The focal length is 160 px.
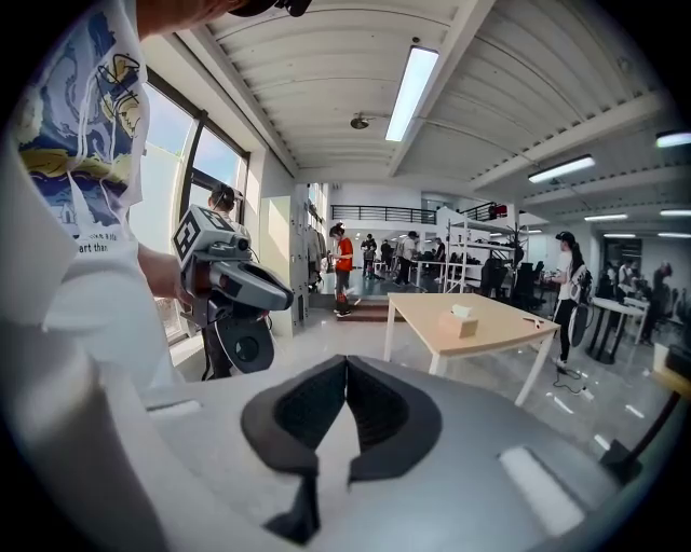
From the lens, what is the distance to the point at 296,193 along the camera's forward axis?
10.506 ft

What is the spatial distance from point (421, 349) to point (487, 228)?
9.781 ft

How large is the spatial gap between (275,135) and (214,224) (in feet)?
8.521

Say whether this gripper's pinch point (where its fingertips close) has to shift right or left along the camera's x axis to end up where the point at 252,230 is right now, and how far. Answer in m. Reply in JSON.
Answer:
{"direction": "left", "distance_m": 1.247}

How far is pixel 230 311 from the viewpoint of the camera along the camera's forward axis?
0.641ft

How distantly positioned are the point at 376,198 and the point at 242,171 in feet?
13.641

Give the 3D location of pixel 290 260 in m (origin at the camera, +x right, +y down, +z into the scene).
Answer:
(-0.725, -0.170, 1.992)

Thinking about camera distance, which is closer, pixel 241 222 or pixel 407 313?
pixel 407 313

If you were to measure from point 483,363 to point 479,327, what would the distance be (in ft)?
4.257

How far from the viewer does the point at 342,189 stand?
16.395 feet

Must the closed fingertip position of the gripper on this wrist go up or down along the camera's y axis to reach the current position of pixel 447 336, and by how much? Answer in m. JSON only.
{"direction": "down", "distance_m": 0.244}

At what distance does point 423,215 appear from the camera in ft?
16.407

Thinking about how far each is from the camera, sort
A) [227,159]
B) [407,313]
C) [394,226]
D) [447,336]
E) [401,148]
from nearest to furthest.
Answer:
[447,336], [407,313], [227,159], [401,148], [394,226]

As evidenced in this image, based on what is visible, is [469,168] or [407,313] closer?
[407,313]

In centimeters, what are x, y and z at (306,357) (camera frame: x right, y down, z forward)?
(-47.3, 94.6, 168.1)

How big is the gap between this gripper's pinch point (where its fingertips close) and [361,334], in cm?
230.4

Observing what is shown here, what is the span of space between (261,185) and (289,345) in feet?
6.935

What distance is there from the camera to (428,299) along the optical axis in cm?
136.5

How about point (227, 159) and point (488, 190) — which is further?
point (488, 190)

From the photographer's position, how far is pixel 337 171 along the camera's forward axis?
9.443 ft

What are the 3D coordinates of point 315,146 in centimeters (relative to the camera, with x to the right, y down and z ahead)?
(-52.4, -208.0, 221.4)

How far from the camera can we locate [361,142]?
6.991 ft

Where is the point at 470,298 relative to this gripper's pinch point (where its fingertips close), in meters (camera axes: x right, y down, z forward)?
(1.203, 0.187, 1.256)

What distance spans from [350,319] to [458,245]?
2.621 metres

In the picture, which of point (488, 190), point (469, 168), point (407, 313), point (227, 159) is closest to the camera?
point (407, 313)

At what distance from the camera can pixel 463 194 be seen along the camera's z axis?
2.889m

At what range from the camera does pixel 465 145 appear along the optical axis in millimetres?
1736
